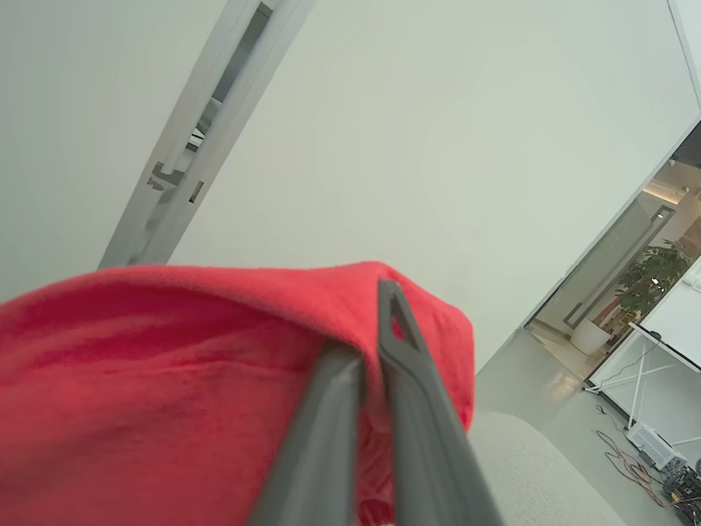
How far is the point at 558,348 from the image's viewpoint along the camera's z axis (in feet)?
13.518

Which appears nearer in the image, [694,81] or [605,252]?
[694,81]

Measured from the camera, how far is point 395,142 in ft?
2.141

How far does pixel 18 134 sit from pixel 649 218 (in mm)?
4913

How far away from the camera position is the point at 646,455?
2645mm

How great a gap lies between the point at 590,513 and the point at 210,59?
3.148ft

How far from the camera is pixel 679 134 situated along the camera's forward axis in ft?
3.321

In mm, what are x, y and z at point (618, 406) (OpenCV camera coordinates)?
(2224, 1193, 3150)

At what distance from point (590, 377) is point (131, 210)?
12.987ft

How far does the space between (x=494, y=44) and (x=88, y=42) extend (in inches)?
22.83

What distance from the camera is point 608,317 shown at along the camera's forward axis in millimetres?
4046

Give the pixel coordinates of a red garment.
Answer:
(128,371)

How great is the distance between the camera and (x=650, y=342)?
3082 millimetres

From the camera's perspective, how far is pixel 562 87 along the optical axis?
2.426ft

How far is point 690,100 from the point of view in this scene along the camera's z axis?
0.946 m

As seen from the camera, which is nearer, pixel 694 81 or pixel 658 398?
pixel 694 81

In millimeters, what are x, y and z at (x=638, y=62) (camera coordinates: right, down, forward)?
(615, -428, 792)

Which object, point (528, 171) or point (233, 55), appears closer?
point (233, 55)
